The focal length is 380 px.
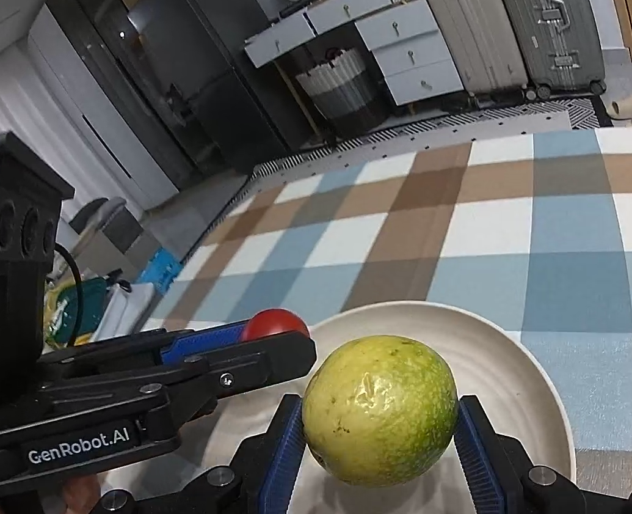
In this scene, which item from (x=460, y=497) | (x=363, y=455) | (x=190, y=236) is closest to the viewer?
(x=363, y=455)

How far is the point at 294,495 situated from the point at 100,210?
201.3 cm

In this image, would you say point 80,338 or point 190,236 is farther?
point 190,236

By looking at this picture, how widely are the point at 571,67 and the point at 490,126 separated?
460 millimetres

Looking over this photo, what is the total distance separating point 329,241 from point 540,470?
11.75 inches

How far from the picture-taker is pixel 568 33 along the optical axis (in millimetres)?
1027

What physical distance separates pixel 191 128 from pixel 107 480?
8.622 ft

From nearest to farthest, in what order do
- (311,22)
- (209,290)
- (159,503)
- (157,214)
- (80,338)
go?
1. (159,503)
2. (209,290)
3. (80,338)
4. (311,22)
5. (157,214)

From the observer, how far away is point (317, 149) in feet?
6.75

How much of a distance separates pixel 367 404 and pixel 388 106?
1982mm

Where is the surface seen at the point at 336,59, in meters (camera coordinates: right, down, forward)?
(0.062, -0.964, 1.647)

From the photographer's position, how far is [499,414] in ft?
0.48

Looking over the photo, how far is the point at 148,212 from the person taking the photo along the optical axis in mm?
3482

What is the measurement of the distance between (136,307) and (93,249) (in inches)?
25.52

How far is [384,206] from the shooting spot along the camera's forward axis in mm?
348

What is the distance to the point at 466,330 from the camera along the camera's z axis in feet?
0.57

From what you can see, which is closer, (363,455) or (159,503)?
(159,503)

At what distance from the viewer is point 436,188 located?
12.88 inches

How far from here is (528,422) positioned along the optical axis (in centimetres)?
13.2

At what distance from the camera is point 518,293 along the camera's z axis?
7.81 inches

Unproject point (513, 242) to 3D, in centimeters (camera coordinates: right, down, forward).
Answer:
(13.3, -1.3, 23.1)

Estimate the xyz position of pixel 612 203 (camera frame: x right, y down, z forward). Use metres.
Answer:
(0.206, -0.047, 0.205)

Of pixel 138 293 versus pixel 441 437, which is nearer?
pixel 441 437
